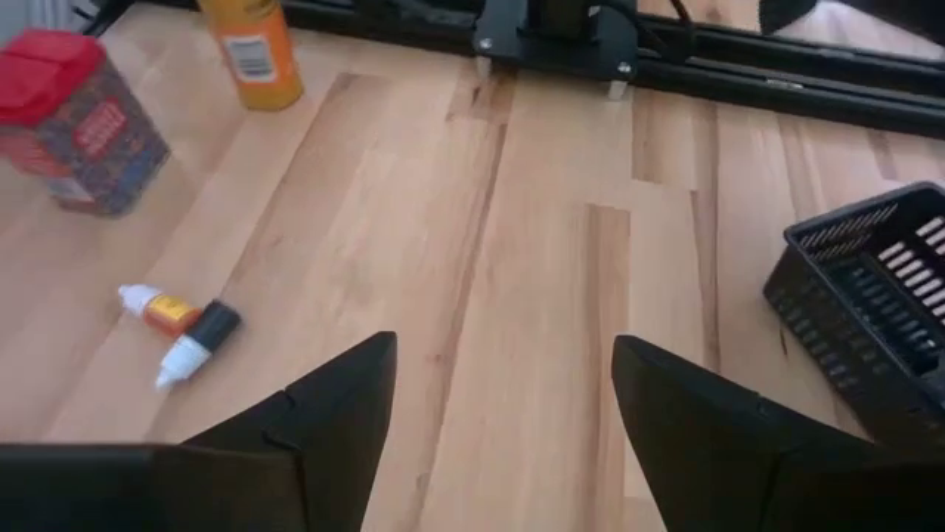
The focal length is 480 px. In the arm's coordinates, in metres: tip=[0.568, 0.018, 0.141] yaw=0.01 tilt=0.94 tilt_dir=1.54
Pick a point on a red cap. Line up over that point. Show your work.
Red cap: at (50, 58)
Spot straight below the gripper: (475, 471)
Error right in the image ≈ -0.223 m
Error up in the image ≈ 0.178 m
Image right, in the arm's axes = (cos(yaw), sin(yaw)) = (cos(0.01), sin(0.01)) = (1.000, 0.010)
Image up, in the arm's axes = (-sin(yaw), cos(yaw)) = (-0.010, 1.000)
Move = error right · image right + error up · image up = -0.223 · (1.000, 0.010) + 0.178 · (-0.010, 1.000) = (-0.225, 0.176) m
Goal = tip + move = (0.568, 0.018) + (-0.225, 0.176) = (0.343, 0.194) m
Length of the move = √((-0.225)² + 0.176²) = 0.286 m
Lined up before moving (within 0.02 m)? 0.286 ≥ 0.02, so no
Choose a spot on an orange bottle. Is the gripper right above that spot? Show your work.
Orange bottle: at (267, 52)
Spot straight below the gripper: (475, 471)
Error right in the image ≈ -0.139 m
Error up in the image ≈ 0.244 m
Image right, in the arm's axes = (cos(yaw), sin(yaw)) = (cos(0.01), sin(0.01)) = (1.000, 0.010)
Image up, in the arm's axes = (-sin(yaw), cos(yaw)) = (-0.010, 1.000)
Move = error right · image right + error up · image up = -0.139 · (1.000, 0.010) + 0.244 · (-0.010, 1.000) = (-0.141, 0.243) m
Goal = tip + move = (0.568, 0.018) + (-0.141, 0.243) = (0.427, 0.261) m
Length of the move = √((-0.141)² + 0.243²) = 0.281 m
Lined up (within 0.02 m)? 0.281 ≥ 0.02, so no
